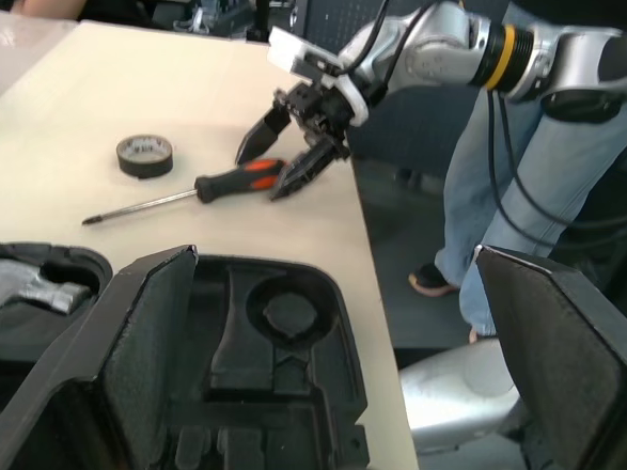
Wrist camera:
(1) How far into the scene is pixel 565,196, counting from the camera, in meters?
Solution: Estimated at 0.853 m.
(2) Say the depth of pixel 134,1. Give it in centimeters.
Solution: The camera is 93.0 cm from pixel 134,1.
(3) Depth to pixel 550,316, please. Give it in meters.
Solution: It's roughly 0.075 m from the lens.
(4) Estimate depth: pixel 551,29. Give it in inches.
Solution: The depth is 14.5 in.
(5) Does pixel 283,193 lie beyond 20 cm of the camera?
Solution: yes
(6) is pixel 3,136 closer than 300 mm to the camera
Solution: no
